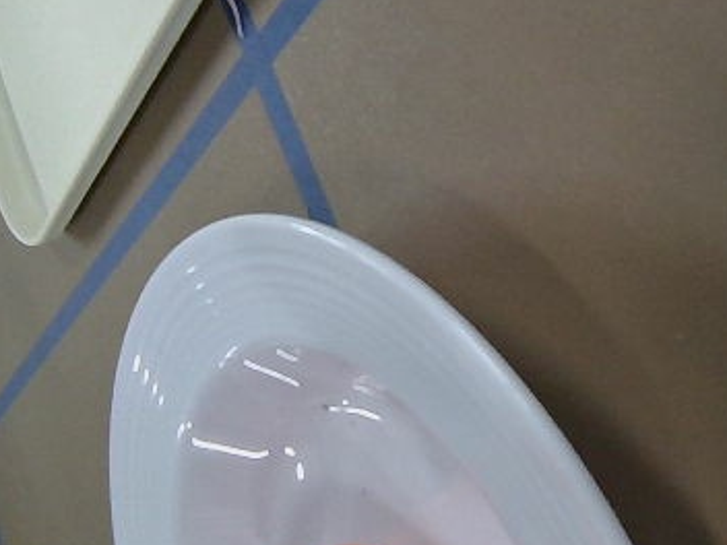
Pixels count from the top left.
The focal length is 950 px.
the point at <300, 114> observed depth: 253 mm
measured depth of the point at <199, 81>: 293 mm
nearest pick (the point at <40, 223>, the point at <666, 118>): the point at <666, 118>
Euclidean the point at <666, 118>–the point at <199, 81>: 169 mm
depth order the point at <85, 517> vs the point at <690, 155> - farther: the point at <85, 517>
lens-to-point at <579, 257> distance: 186 mm
